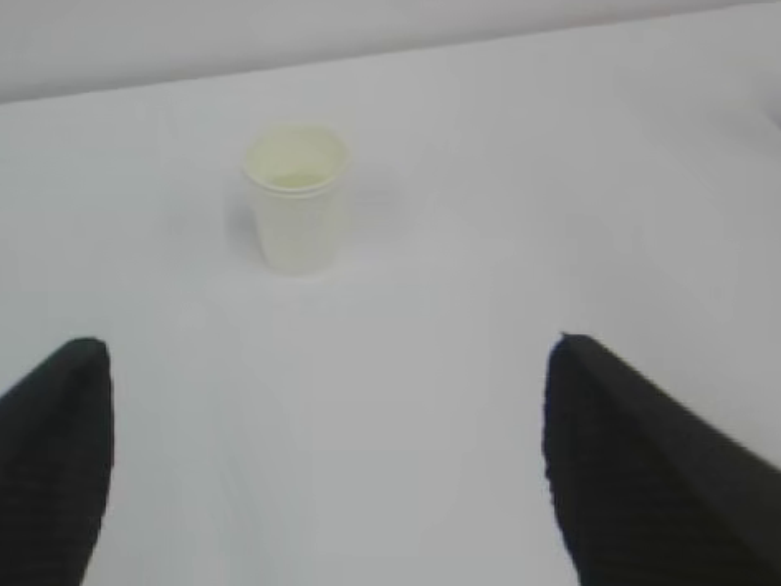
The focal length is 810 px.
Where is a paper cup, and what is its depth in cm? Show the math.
Position in the image: (297, 163)
Edge pixels: (296, 124), (296, 273)
Size in the image = 273 − 124 = 149 px
Real size ≈ 10.1 cm
Distance from the camera = focal length × real size ÷ size in the image = 810 × 10.1 ÷ 149 = 54.9 cm
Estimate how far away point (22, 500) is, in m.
0.087
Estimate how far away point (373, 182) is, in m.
0.630
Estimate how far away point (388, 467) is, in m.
0.432
